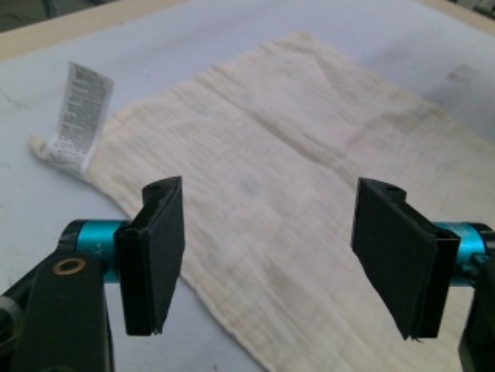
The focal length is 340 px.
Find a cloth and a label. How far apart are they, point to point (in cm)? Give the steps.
Cloth: at (296, 146), depth ≈ 27.9 cm
Label: at (81, 117), depth ≈ 23.6 cm
Difference in the image plane ≈ 16.0 cm
Depth difference = 27.9 - 23.6 = 4.3 cm
Distance = √(difference in the image plane² + depth difference²) = √(16.0² + 4.3²) = 16.6 cm
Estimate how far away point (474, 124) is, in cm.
33.3
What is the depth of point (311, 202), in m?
0.246
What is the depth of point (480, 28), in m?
0.475
